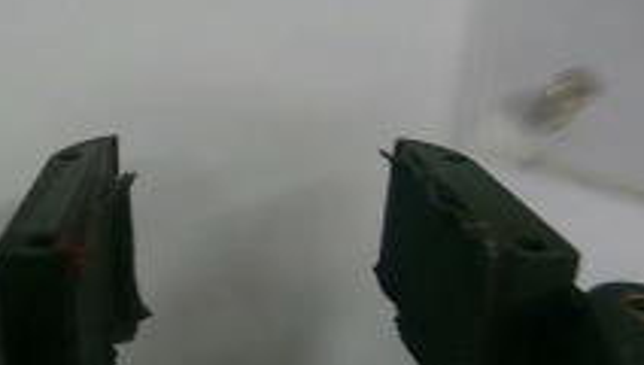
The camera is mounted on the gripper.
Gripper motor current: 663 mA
Looking at this photo, would you say the surface at column 323, row 92 is nearer to the camera than the surface at column 259, row 314? nope
Depth reading at the spot seen at column 557, row 89? A rough figure will do. 7 inches
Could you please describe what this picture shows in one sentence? Two dark gripper fingers with worn, ragged edges are held over a plain pale surface, with a blurry, shiny object in the upper right.
Report the depth value at the surface at column 335, row 101. A rough figure will do. 7 inches
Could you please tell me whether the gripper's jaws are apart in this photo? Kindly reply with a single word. Yes
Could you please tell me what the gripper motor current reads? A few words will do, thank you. It reads 663 mA.
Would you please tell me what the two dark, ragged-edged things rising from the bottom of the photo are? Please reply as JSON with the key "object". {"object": "gripper fingers"}
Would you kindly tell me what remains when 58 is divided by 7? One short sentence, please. The remainder is 2.
Tell me the distance from the camera to the surface at column 34, row 80. A rough figure will do. 6 inches
